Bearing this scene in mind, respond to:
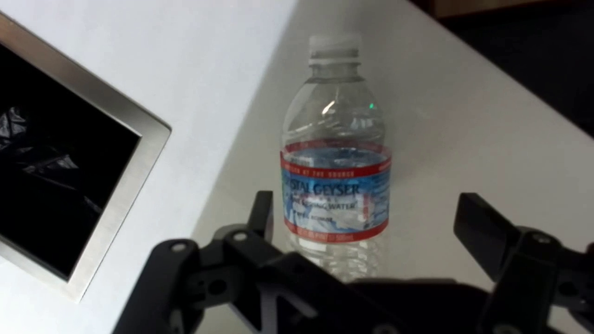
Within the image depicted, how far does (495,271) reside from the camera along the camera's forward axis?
0.428 feet

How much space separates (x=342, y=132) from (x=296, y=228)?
5.7 centimetres

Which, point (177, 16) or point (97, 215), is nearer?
point (177, 16)

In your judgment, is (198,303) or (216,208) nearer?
(198,303)

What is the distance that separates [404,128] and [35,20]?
256mm

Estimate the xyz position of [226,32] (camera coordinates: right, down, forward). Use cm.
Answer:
(-4.6, -8.6, 21.6)

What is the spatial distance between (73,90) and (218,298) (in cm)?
20.6

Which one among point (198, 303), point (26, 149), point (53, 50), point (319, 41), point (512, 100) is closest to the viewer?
point (198, 303)

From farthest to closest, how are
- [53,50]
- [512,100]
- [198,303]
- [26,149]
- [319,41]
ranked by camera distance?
[26,149] → [53,50] → [512,100] → [319,41] → [198,303]

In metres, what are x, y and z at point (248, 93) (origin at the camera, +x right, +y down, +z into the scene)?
(-0.033, -0.050, 0.225)

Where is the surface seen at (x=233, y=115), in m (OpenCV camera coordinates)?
(-0.044, -0.036, 0.230)

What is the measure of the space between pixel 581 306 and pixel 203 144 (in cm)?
21.3

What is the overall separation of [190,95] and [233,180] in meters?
0.065

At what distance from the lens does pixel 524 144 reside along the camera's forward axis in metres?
0.210

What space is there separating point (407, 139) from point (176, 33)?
6.44 inches

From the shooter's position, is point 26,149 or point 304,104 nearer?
point 304,104

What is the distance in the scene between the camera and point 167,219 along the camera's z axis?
26.0cm

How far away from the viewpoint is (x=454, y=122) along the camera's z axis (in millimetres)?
212

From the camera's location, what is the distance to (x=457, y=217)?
15.9cm

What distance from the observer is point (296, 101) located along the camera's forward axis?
18.0cm

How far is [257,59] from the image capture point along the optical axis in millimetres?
218

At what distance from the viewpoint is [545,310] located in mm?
77

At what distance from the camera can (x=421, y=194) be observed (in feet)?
0.746
